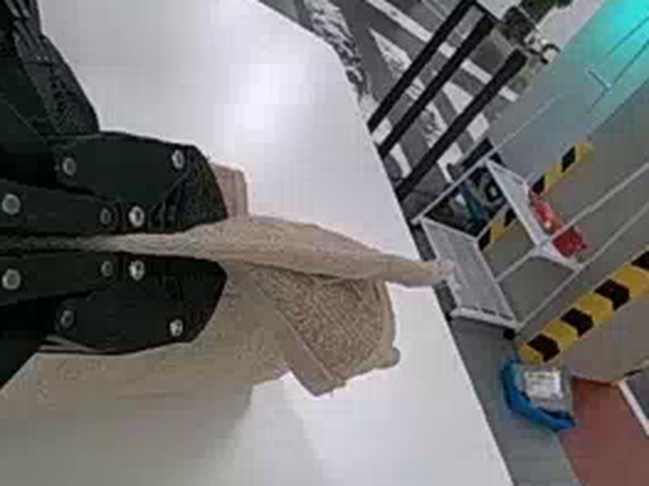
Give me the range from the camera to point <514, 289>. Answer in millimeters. 2336 mm
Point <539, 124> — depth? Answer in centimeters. 246.4 cm
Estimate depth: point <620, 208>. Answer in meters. 1.993 m
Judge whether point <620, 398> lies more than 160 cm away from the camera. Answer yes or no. yes
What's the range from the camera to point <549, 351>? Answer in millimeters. 2182 mm
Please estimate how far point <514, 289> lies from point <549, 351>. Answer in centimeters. 31.3 cm
